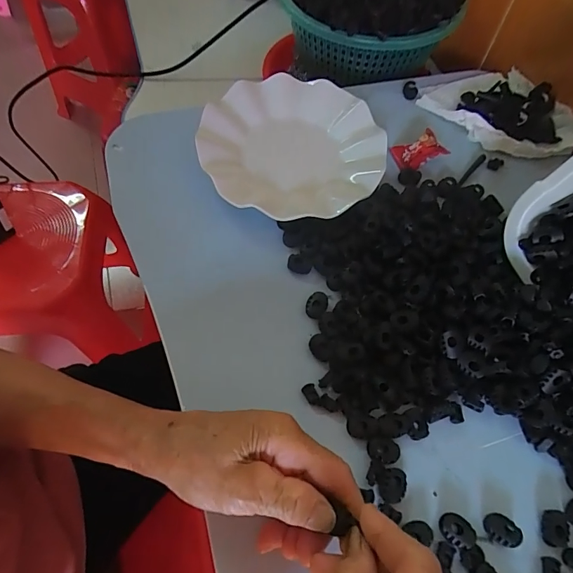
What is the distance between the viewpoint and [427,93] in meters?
0.457

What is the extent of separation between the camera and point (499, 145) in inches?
16.56

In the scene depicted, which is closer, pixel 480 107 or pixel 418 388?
pixel 418 388

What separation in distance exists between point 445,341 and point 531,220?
0.138 meters

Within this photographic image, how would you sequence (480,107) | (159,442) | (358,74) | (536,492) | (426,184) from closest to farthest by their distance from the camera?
1. (159,442)
2. (536,492)
3. (426,184)
4. (480,107)
5. (358,74)

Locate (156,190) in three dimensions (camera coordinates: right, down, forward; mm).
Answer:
(-132, -97, 405)

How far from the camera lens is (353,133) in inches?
16.22

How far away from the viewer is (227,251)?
1.254ft

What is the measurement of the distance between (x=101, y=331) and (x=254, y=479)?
20.47 inches

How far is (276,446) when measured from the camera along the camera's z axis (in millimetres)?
226

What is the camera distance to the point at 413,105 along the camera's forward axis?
461mm

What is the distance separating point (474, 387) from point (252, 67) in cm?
49.3

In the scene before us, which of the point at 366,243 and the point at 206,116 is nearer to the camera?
the point at 366,243

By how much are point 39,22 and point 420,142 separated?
6.336ft

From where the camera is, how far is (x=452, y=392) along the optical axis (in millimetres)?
301

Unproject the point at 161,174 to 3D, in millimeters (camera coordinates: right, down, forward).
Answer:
(-125, -112, 398)

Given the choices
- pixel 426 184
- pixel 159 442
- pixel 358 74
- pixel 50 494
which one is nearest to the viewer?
pixel 159 442

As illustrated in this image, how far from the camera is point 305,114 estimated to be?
1.416 feet

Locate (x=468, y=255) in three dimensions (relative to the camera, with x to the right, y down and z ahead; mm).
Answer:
(154, -27, 339)

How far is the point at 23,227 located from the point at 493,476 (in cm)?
75.7

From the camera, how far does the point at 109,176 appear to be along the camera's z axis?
0.415m

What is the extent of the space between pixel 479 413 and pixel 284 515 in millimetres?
172

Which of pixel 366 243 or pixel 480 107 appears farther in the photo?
pixel 480 107
